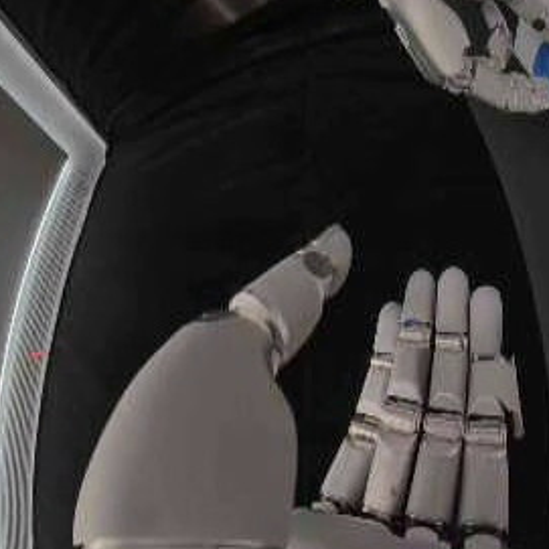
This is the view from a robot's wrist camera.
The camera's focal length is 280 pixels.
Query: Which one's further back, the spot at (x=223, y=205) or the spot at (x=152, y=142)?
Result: the spot at (x=152, y=142)
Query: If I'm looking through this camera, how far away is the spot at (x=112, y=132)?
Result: 4.5ft
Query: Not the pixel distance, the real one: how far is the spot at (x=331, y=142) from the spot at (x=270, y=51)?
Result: 2.3ft
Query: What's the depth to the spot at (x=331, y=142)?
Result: 2.8ft
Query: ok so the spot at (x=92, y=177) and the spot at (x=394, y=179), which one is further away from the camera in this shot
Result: the spot at (x=92, y=177)
